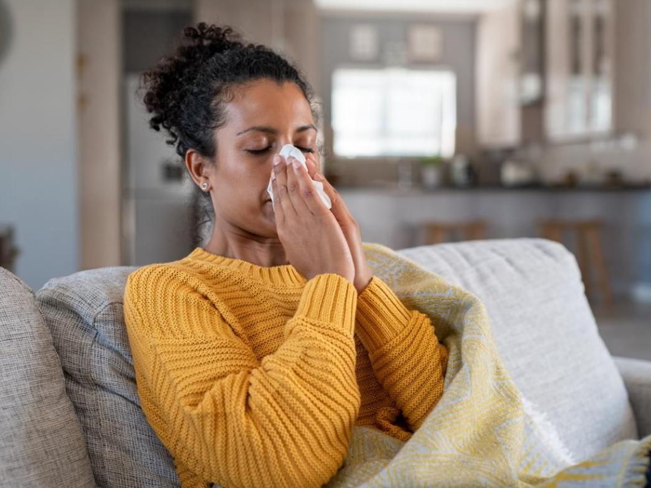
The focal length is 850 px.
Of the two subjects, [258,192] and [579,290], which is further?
[579,290]

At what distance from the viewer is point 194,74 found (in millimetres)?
1407

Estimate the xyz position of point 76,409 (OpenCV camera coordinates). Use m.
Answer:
(-0.35, 0.23, 1.18)

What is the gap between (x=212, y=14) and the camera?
8.27 metres

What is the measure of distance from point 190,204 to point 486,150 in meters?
8.20

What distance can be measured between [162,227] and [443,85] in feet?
11.6

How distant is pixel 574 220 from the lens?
6.90 meters

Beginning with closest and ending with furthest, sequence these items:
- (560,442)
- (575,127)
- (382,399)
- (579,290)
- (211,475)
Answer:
1. (211,475)
2. (382,399)
3. (560,442)
4. (579,290)
5. (575,127)

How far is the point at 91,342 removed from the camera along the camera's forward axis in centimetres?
120

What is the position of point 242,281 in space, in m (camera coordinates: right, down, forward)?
(-0.12, 0.06, 1.26)

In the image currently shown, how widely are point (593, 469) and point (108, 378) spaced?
0.66 meters

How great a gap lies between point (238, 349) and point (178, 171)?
23.7 feet

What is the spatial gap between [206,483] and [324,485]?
0.58ft

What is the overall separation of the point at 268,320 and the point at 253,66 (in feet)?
1.31

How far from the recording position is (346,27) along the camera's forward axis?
9162 millimetres

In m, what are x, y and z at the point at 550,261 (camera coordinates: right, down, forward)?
(0.49, 0.04, 1.84)

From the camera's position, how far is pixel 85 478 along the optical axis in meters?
1.11

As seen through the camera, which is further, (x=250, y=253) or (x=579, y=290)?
(x=579, y=290)

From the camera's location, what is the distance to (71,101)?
531cm

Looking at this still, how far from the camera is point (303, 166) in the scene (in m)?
1.19

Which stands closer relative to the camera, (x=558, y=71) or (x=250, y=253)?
(x=250, y=253)

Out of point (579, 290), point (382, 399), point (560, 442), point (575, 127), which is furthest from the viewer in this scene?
point (575, 127)

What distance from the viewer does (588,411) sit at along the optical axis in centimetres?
163
